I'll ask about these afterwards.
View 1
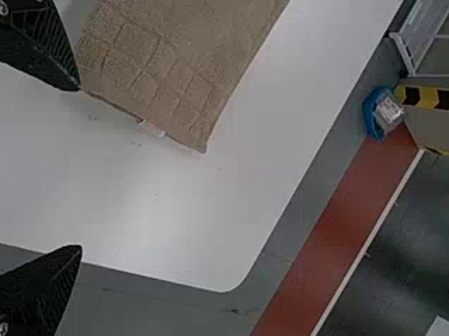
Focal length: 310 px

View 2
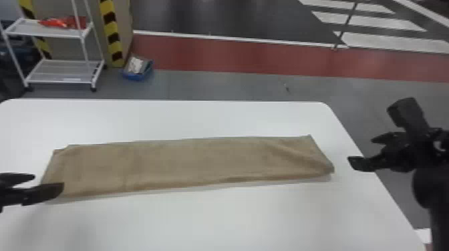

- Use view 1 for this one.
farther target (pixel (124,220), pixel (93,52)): pixel (124,220)
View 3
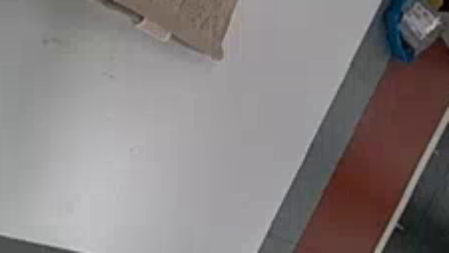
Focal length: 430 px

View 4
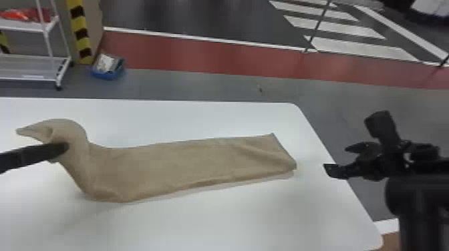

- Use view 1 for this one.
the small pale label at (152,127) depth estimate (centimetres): 30
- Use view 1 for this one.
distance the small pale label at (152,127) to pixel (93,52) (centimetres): 9
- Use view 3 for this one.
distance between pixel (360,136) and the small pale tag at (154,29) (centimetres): 205
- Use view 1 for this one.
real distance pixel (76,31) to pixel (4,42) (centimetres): 13
